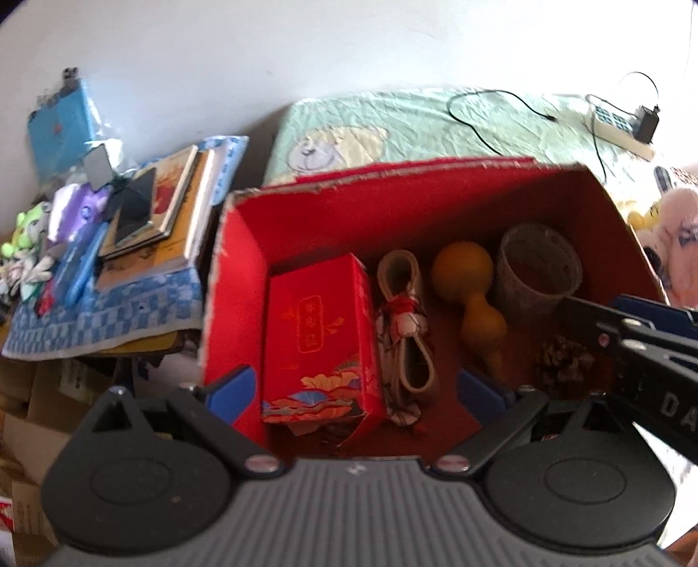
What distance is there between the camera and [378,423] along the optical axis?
22.8cm

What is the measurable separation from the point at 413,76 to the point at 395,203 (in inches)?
17.40

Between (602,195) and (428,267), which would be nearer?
(602,195)

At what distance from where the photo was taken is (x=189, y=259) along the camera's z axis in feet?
1.195

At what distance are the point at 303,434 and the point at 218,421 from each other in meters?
0.183

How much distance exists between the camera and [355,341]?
22.3cm

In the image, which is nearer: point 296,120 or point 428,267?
point 428,267

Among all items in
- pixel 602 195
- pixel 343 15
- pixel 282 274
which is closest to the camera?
pixel 602 195

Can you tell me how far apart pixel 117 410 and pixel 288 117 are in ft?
1.863

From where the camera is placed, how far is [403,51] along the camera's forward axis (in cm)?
47.1

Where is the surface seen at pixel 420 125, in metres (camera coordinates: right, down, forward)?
(0.096, -0.260, 0.463)

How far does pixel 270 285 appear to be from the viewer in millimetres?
274

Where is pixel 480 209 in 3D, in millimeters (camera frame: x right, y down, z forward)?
(100, -67, 251)

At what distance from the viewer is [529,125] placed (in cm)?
45.3

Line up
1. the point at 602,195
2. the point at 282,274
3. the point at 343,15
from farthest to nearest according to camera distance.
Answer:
the point at 343,15
the point at 282,274
the point at 602,195

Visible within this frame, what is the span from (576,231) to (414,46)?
45.5cm

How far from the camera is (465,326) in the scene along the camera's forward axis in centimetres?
25.1

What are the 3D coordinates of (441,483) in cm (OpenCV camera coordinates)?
(1.6, 3.8, 5.3)

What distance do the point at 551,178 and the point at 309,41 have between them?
1.581ft

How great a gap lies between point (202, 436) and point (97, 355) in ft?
1.398

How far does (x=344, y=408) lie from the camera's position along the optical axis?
204 mm

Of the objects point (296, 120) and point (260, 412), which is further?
point (296, 120)

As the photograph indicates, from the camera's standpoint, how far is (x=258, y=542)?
38 millimetres
